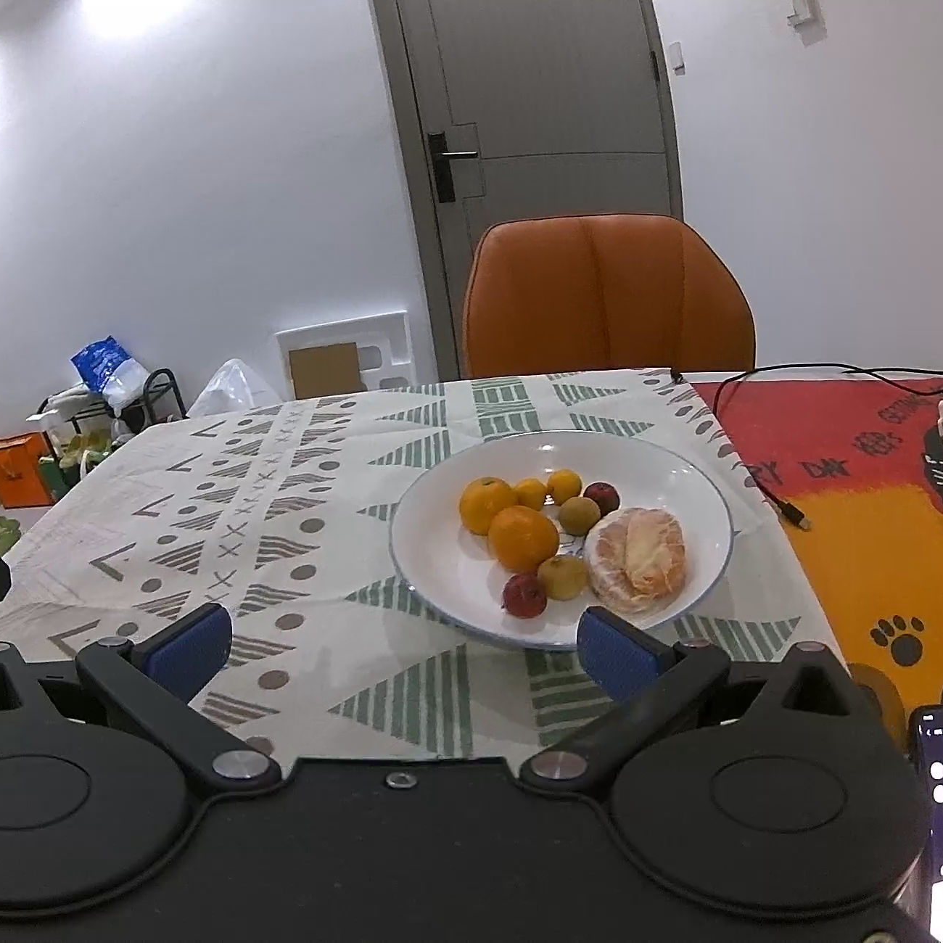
line length the white plate at (448, 564) to the orange at (521, 538) (cm) = 5.1
breadth of the orange at (521, 538) (cm) = 3.8
depth to the white plate (cm) = 33.0
